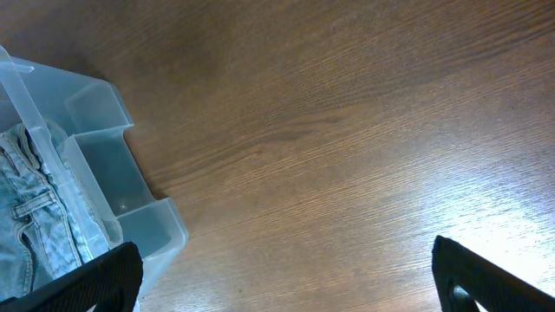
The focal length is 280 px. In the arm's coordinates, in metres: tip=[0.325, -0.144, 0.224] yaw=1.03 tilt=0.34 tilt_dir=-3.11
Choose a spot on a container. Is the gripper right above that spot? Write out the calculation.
Container: pixel (47, 94)
Where the gripper would land: (314, 156)
Error right in the picture ≈ -0.285 m
Error up in the picture ≈ 0.069 m
Picture right, in the arm's axes = (cos(yaw), sin(yaw)) = (cos(1.03), sin(1.03)) = (0.515, 0.857)
Picture up, in the arm's axes = (-sin(yaw), cos(yaw)) = (-0.857, 0.515)
Move = error right × picture right + error up × picture up = -0.285 × (0.515, 0.857) + 0.069 × (-0.857, 0.515) = (-0.206, -0.209) m
Goal = tip + move = (0.325, -0.144) + (-0.206, -0.209) = (0.119, -0.353) m
Length of the move = √((-0.206)² + (-0.209)²) = 0.293 m
Lined up (within 0.02 m)? 0.293 ≥ 0.02, so no
